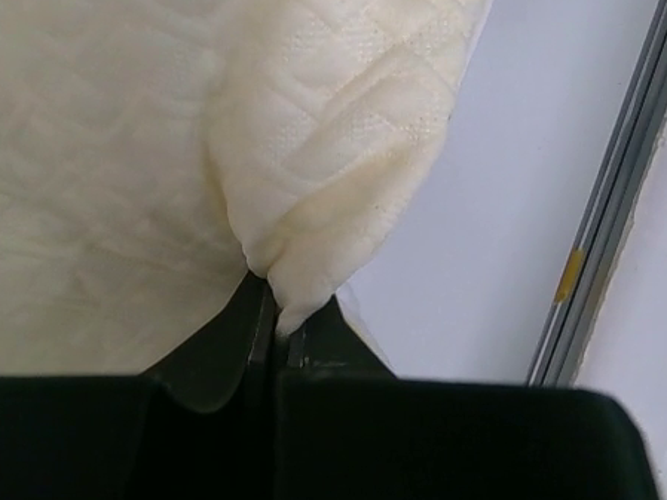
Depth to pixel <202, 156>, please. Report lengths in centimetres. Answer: 12.2 cm
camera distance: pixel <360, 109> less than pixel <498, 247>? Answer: yes
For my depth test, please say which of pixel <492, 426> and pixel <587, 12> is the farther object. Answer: pixel <587, 12>
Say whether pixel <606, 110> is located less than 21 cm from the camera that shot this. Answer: no
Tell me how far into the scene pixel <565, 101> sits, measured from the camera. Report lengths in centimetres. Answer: 39.0 cm
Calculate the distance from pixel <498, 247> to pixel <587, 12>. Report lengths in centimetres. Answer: 17.0 cm
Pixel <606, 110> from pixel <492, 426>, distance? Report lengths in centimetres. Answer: 43.5 cm
